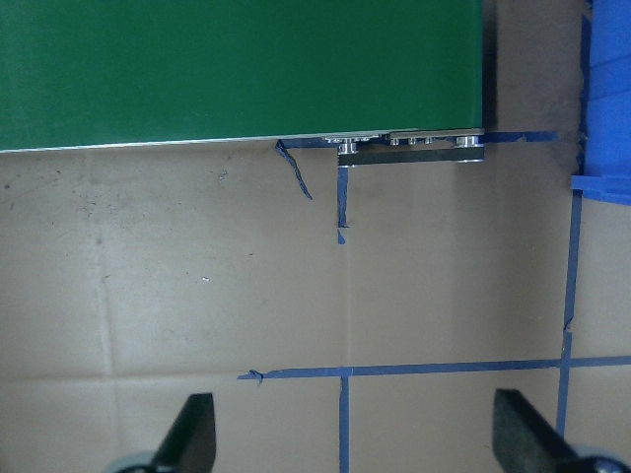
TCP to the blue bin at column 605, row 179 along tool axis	10.2 in.
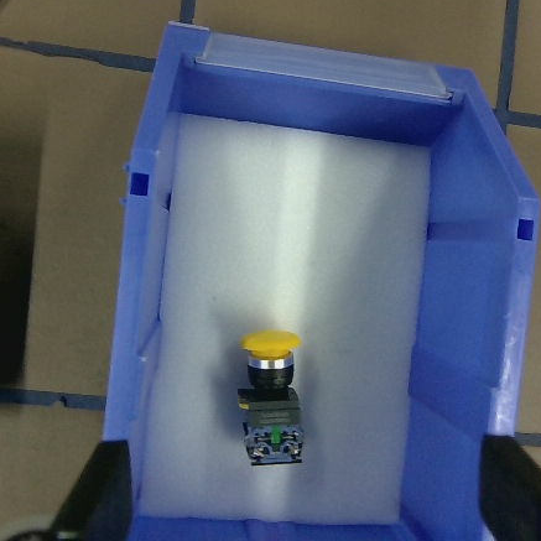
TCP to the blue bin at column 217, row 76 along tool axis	7.8 in.
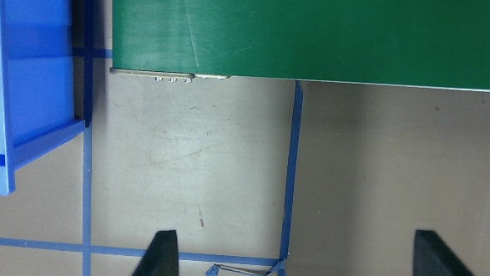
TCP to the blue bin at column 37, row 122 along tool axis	8.2 in.
